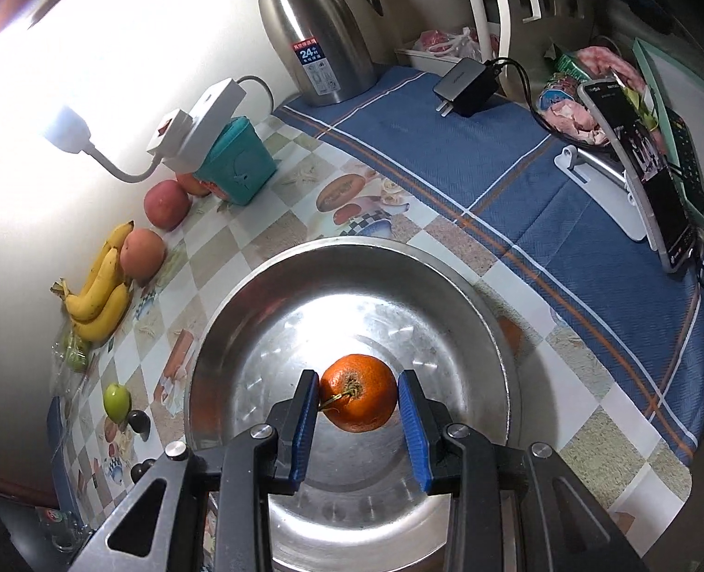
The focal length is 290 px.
How far into the scene is the surface at (371, 279), counting from the camera? [inches] Answer in JSON.

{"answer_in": 8.0}

Depth of the surface at (266, 202) from the viewer? [inches] Answer in JSON.

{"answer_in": 12.0}

Calculate the distance from the surface at (371, 279) to the surface at (338, 178). [inches] Answer in JSON.

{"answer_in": 5.2}

